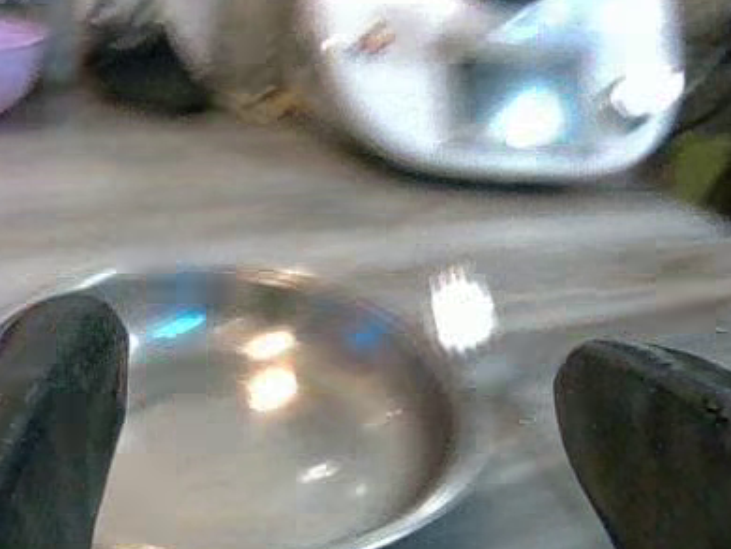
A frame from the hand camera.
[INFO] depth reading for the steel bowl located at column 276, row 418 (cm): 25.1
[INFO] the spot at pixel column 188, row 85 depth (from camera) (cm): 62.6
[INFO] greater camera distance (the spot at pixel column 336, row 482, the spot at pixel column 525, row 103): spot at pixel column 525, row 103
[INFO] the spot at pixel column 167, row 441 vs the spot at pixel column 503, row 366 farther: spot at pixel column 503, row 366
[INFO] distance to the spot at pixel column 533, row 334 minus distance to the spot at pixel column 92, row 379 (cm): 26.5
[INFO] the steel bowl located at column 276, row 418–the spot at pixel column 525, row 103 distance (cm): 36.8
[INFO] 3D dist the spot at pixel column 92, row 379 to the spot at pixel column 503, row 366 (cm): 24.6
